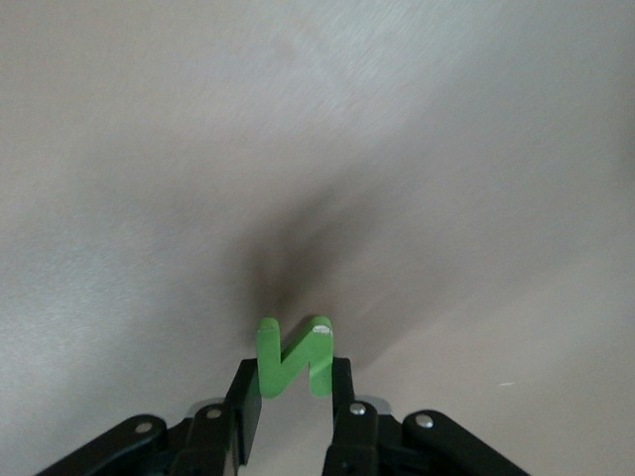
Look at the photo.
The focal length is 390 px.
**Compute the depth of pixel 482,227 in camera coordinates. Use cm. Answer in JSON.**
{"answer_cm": 16.1}

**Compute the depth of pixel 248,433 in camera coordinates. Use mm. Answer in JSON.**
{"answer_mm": 131}

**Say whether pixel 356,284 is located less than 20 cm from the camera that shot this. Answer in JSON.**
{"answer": true}

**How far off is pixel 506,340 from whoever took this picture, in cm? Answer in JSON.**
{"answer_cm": 17.6}

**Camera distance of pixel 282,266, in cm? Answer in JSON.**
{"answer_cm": 15.9}

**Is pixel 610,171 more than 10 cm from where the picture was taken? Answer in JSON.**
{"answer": true}

